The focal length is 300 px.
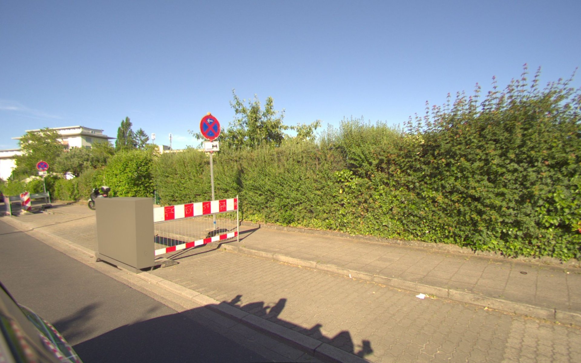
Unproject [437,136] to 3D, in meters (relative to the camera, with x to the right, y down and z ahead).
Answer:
(2.84, -0.80, 5.68)

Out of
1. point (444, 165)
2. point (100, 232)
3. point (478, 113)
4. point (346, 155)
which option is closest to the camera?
point (478, 113)

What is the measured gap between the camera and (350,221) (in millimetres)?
6902

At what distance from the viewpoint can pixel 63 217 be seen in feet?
43.5

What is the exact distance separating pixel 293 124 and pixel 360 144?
7.11m

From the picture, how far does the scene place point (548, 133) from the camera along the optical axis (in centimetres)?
436

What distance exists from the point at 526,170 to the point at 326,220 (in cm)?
403

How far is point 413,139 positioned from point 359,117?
1.39 meters

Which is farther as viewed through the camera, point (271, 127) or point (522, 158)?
point (271, 127)

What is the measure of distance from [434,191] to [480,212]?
83 cm

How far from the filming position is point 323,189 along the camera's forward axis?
24.3ft

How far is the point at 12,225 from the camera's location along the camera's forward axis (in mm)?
11703

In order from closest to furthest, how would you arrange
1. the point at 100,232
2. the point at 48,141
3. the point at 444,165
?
1. the point at 444,165
2. the point at 100,232
3. the point at 48,141

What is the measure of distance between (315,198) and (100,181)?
15041 millimetres

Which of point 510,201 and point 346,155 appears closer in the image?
point 510,201

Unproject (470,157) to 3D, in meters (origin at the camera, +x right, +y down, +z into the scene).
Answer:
(3.11, -0.37, 5.09)

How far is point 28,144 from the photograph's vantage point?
7236 centimetres

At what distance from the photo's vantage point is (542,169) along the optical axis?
457 cm

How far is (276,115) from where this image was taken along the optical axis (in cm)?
1099

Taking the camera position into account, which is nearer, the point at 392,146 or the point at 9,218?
the point at 392,146

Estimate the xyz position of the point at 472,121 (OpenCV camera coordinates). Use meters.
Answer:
(3.21, -0.98, 5.19)

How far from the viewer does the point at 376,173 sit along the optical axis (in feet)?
21.3

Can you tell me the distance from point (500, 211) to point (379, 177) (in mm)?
2273
